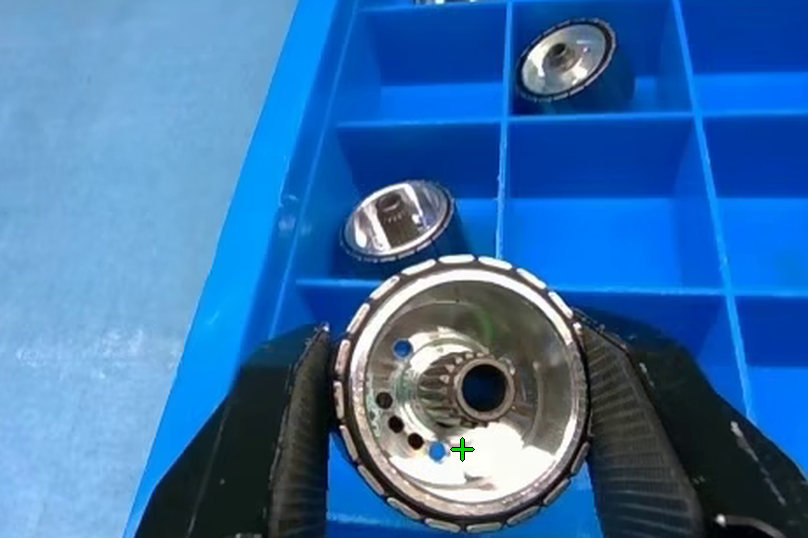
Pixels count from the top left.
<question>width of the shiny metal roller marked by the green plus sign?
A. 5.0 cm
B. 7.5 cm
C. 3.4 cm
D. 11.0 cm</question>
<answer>C</answer>
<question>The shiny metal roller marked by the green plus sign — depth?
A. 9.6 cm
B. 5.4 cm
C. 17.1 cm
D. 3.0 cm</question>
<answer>A</answer>
